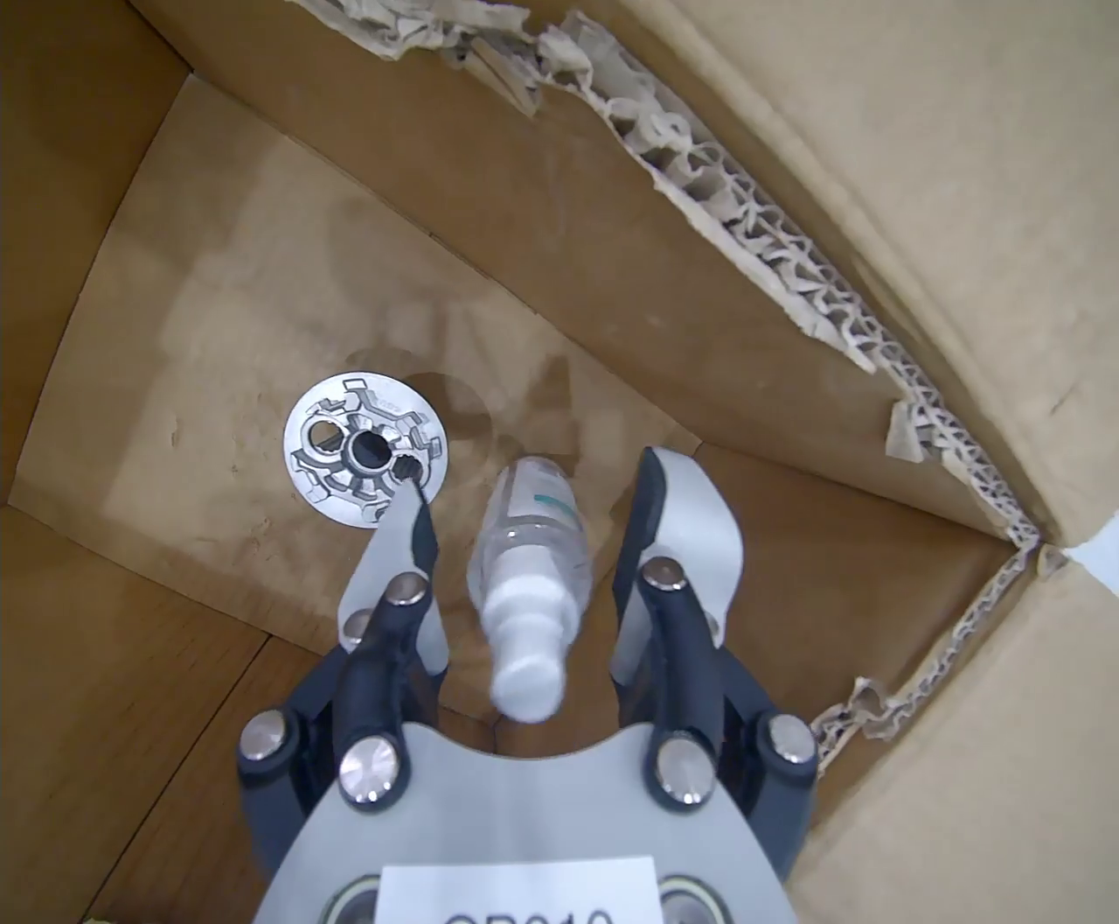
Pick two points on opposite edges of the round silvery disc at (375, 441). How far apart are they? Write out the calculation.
True span ≈ 7.5 cm
Opposite edges: (292, 479), (436, 414)
Apparent span = √((436 - 292)² + (479 - 414)²) = 158 px
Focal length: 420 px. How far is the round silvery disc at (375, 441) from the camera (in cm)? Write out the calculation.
Distance = focal length × true span / apparent span = 420 × 7.5 / 158 = 19.9 cm
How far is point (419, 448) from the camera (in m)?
0.20
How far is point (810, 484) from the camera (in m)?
0.16
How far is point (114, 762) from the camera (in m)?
0.14
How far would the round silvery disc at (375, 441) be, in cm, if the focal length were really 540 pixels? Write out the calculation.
Distance = focal length × true span / apparent span = 540 × 7.5 / 158 = 25.6 cm
